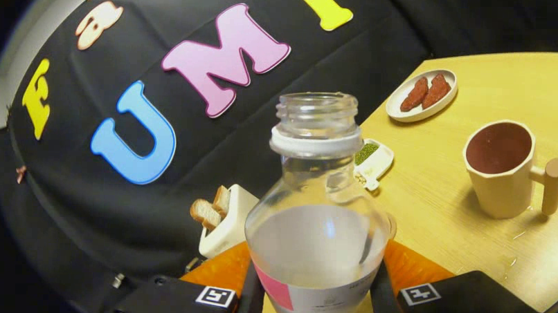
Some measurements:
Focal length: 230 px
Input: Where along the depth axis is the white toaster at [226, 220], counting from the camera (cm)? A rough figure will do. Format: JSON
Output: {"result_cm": 36}
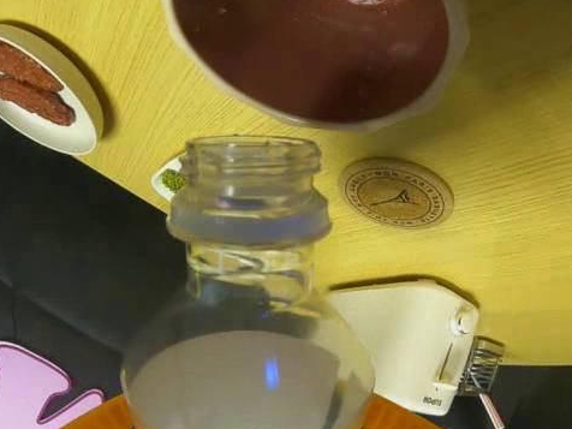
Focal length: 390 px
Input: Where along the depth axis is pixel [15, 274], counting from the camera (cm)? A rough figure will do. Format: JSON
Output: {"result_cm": 52}
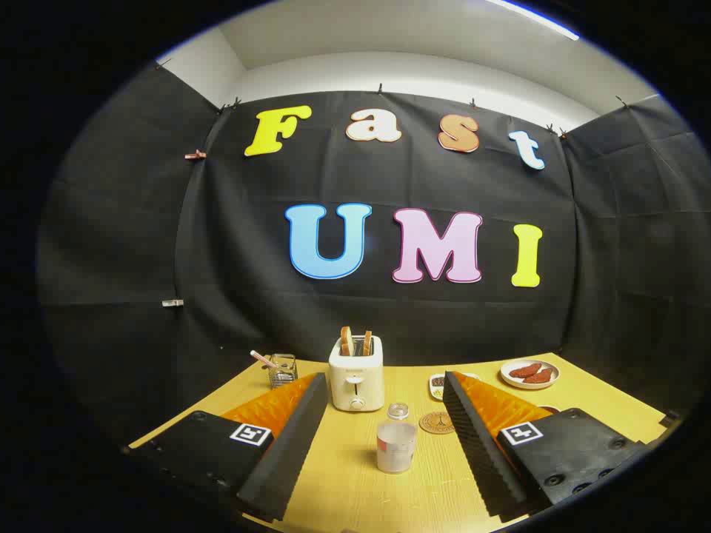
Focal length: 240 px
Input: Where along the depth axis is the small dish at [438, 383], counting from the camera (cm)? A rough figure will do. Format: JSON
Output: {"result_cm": 59}
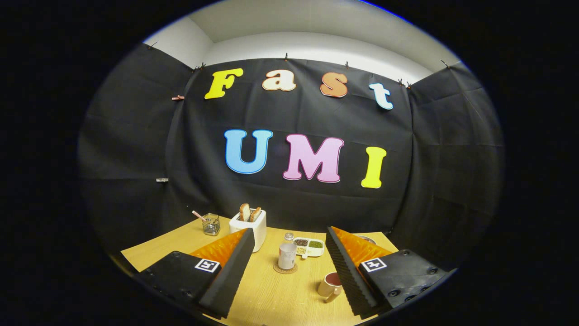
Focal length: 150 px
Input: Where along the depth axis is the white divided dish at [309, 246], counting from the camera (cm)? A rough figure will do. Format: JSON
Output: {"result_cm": 60}
